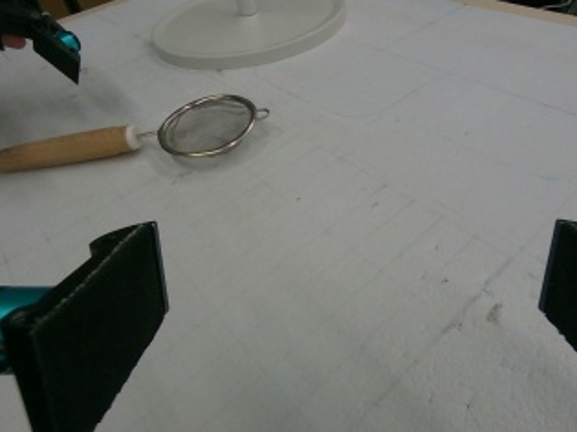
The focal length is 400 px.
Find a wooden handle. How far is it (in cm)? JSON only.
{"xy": [90, 145], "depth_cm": 27.4}
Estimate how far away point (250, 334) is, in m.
0.173
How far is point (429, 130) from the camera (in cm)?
26.0
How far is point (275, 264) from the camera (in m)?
0.198
